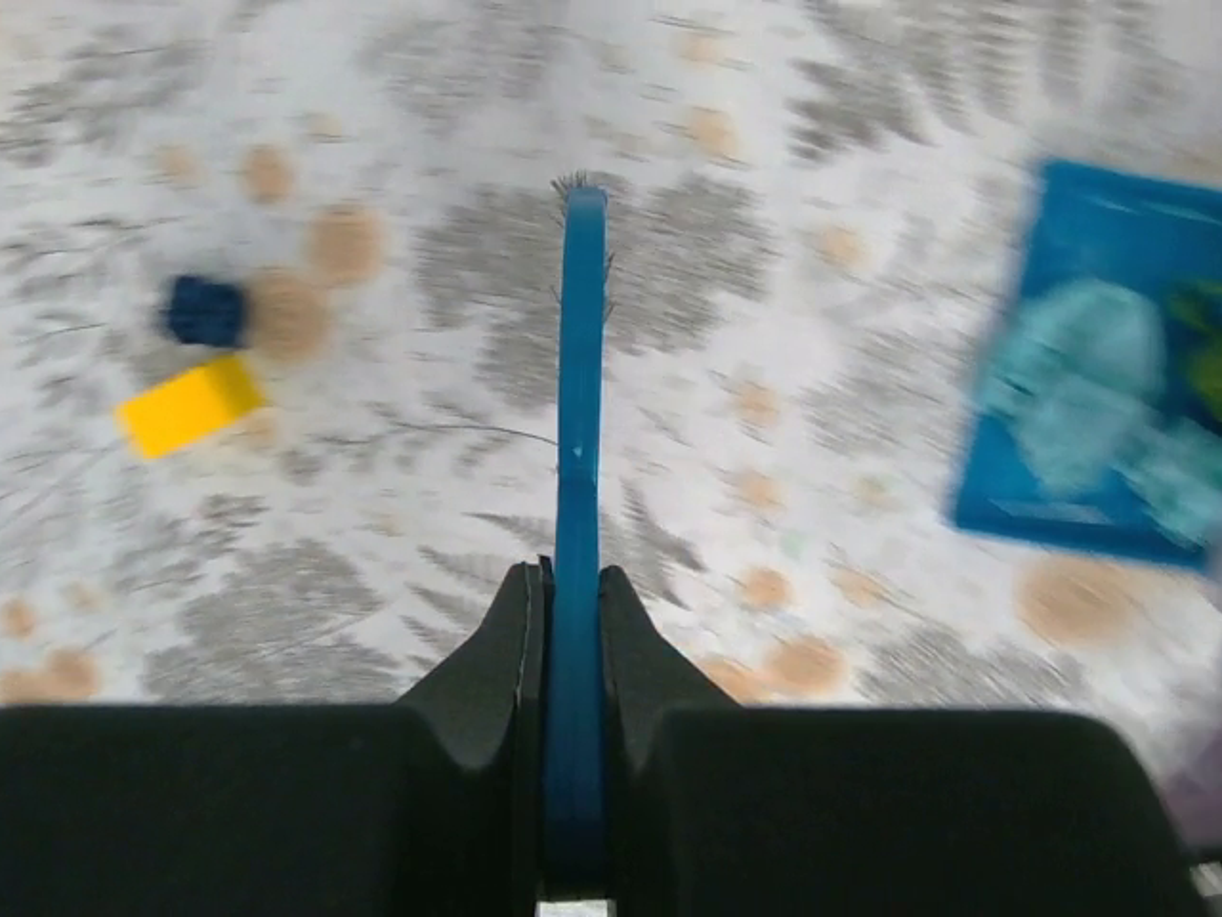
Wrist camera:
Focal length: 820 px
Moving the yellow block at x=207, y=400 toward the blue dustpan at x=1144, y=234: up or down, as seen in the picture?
Up

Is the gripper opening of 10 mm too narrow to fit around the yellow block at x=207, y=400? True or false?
True

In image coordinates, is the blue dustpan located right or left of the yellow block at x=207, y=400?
Right

